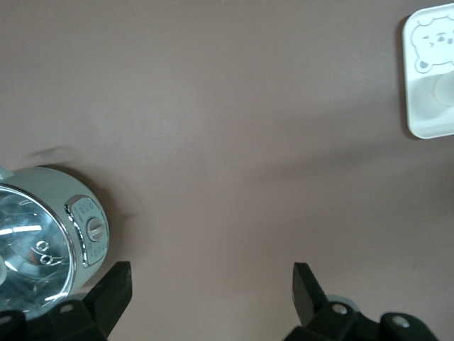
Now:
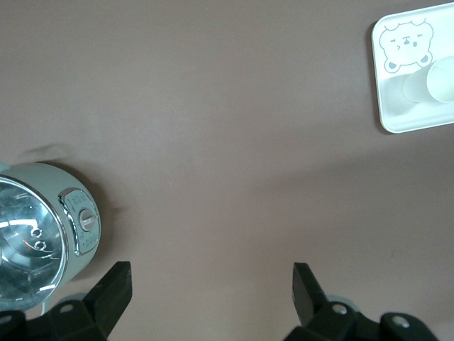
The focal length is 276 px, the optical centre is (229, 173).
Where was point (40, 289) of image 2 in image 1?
[47, 299]
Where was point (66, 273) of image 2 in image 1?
[74, 284]
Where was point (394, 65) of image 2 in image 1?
[426, 65]
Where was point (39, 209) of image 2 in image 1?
[44, 216]
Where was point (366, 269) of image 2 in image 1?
[385, 280]
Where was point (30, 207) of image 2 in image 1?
[34, 215]
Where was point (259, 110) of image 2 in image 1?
[278, 112]
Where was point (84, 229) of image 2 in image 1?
[92, 239]
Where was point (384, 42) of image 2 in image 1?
[416, 39]
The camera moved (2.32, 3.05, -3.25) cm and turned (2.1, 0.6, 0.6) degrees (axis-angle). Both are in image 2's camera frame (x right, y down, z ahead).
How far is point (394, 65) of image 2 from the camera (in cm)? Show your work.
Same point in image 1: (426, 65)
Lens distortion: small
Corrected for the turn = (426, 65) rotated by (-2.1, -0.6, -0.6) degrees = (418, 75)
Shift in x = 418 − 394 = 24 px
Pixels from centre = 418 − 229 = 189 px
Depth = (focal length × move right − pixels from centre × move ahead) ÷ shift = (276 × 2.32 − 189 × (-3.25)) ÷ 24 = (640.32 − (-614.25)) ÷ 24 = 1254.57 ÷ 24 = 52.3 cm
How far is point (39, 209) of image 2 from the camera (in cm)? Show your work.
Same point in image 1: (44, 216)
Lens distortion: small
Corrected for the turn = (44, 216) rotated by (-2.1, -0.6, -0.6) degrees = (39, 229)
Shift in y = 229 − 209 = 20 px
Pixels from centre = 229 − 173 = 56 px
Depth = (focal length × move down − pixels from centre × move ahead) ÷ shift = (276 × 3.05 − 56 × (-3.25)) ÷ 20 = (841.8 − (-182)) ÷ 20 = 1023.8 ÷ 20 = 51.2 cm
